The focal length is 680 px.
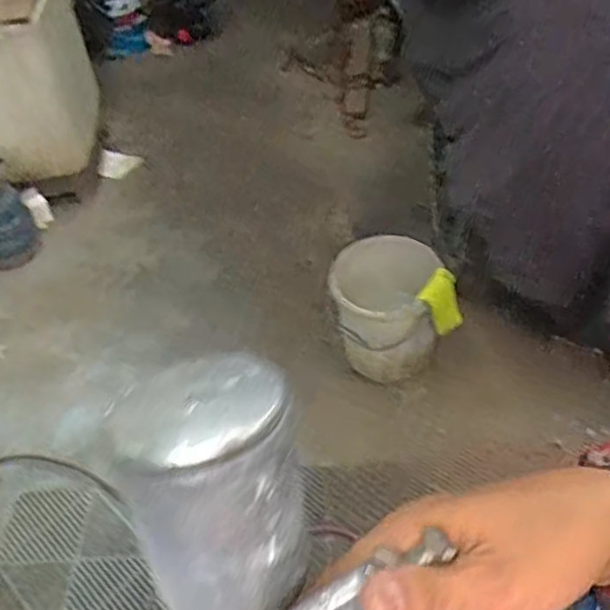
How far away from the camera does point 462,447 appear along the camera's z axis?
1.851 metres

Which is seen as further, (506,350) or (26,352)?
(26,352)

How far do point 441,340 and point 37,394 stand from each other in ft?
3.931

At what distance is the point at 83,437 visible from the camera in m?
1.946

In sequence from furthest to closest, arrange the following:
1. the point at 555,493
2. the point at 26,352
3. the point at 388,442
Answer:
the point at 26,352 → the point at 388,442 → the point at 555,493

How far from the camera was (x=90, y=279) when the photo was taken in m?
2.433

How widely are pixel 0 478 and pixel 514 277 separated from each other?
1382mm

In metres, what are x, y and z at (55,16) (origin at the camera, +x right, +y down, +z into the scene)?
(-0.832, -0.964, 2.293)

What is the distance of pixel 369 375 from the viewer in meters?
1.879

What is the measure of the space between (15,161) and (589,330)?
1.945 metres

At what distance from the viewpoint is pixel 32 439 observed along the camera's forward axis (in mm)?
1965

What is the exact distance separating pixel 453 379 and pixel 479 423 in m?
0.141

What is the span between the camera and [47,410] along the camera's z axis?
6.570 feet

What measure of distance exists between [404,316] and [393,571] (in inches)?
58.94

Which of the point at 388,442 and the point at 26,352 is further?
the point at 26,352

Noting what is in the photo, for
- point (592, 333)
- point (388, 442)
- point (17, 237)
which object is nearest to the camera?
point (592, 333)

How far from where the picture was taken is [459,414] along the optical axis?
1.845 meters

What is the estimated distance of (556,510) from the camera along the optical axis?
0.975 ft

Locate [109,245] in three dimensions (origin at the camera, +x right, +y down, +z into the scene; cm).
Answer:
(-67.8, -20.6, 237.5)

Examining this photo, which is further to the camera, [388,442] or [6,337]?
[6,337]

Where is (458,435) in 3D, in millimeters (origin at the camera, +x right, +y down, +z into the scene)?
(418, 356, 1847)

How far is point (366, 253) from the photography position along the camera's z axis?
73.54 inches

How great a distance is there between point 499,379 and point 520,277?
34.4cm
